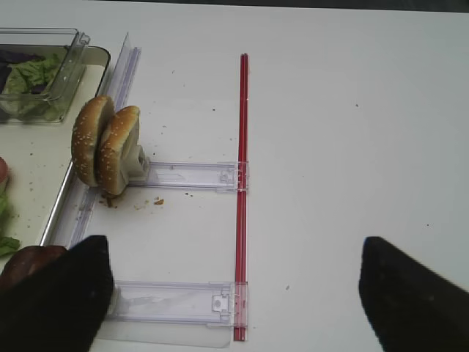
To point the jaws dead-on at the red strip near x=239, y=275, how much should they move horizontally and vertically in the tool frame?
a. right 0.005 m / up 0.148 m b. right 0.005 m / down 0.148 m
b
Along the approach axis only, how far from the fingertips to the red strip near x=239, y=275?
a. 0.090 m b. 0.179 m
b
